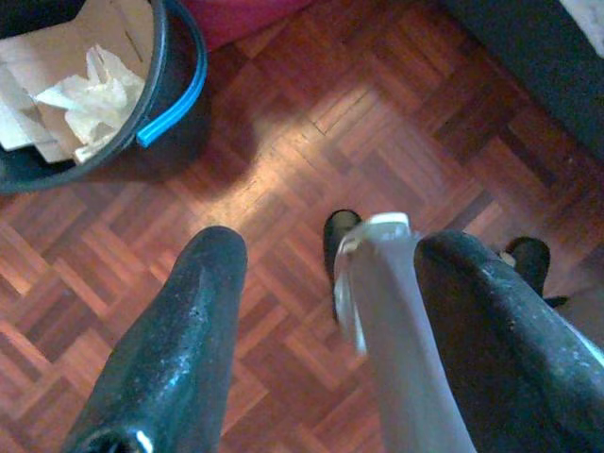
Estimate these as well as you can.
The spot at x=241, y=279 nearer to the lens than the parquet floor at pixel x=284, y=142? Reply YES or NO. YES
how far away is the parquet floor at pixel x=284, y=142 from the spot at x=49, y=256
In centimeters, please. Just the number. 44.8
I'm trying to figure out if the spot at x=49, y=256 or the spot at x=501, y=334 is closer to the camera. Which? spot at x=501, y=334
